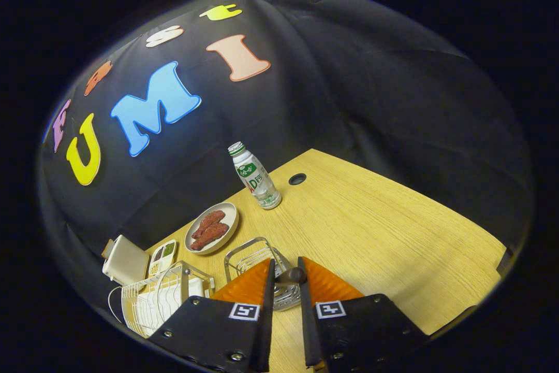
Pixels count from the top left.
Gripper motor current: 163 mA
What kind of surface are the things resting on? A light wooden table.
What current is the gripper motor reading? 163 mA.
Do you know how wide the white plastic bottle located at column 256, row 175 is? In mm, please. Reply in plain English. The white plastic bottle located at column 256, row 175 measures 59mm across.
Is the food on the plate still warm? I can't tell how warm the food is from a photo.
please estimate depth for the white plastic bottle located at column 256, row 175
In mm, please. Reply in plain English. The white plastic bottle located at column 256, row 175 lies at roughly 364mm from the camera.
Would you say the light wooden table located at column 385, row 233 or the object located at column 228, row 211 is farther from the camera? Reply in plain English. Comparing the light wooden table located at column 385, row 233 with the object located at column 228, row 211, the object at greater depth is the object located at column 228, row 211.
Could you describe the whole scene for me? A gripper with orange fingers reaches over a light wooden table that holds a bottle with a green and white label, a plate of reddish-brown food and some wire racks or baskets. Behind the table hangs a dark curtain decorated with large colourful letters.
